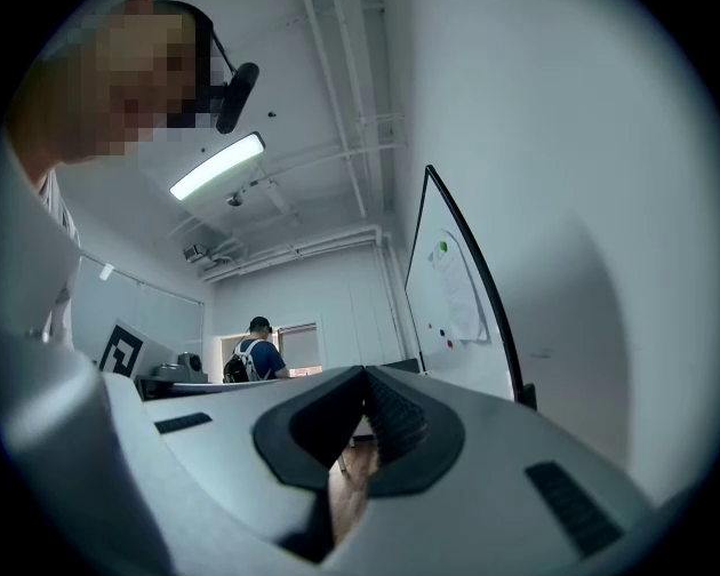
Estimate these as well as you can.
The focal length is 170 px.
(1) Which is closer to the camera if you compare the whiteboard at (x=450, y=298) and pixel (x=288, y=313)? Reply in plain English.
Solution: The whiteboard at (x=450, y=298) and pixel (x=288, y=313) differ in depth, and the closer of them is the whiteboard at (x=450, y=298).
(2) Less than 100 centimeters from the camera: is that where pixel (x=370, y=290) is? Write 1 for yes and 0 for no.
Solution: 0
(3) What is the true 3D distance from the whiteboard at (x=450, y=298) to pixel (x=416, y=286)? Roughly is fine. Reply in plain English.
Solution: The distance separating the whiteboard at (x=450, y=298) and pixel (x=416, y=286) is roughly 50 centimeters.
